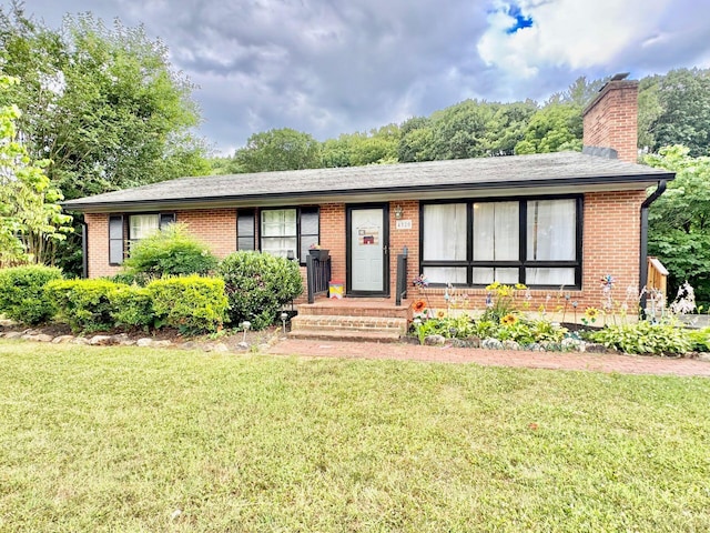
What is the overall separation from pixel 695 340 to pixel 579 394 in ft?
10.4

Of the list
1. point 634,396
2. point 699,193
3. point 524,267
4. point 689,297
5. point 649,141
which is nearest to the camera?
point 634,396

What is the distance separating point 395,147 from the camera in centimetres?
3434

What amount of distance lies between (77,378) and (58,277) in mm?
4627

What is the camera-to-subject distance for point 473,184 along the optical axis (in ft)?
21.9

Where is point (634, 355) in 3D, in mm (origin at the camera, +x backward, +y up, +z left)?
(-5184, -1320, -4125)

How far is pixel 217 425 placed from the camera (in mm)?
3053

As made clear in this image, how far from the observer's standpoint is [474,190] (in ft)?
22.4

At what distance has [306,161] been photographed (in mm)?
35719

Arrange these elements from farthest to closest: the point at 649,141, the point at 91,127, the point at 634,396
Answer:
1. the point at 649,141
2. the point at 91,127
3. the point at 634,396

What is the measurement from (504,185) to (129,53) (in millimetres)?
19082

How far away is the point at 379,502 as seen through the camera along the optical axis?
83.0 inches

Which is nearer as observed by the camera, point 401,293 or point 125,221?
point 401,293

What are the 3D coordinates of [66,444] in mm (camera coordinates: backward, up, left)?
(-2758, -1401, 2273)

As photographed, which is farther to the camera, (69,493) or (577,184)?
(577,184)

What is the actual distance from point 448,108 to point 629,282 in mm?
30477

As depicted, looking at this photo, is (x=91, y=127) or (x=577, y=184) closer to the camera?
(x=577, y=184)

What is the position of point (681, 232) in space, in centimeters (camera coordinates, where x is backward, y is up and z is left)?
(-977, 94, -911)

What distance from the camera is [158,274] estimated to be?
7.64 metres

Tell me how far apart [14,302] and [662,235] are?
51.8ft

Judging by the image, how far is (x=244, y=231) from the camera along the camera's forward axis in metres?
8.87

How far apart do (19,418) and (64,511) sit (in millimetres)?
1798

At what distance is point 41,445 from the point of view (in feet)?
8.98
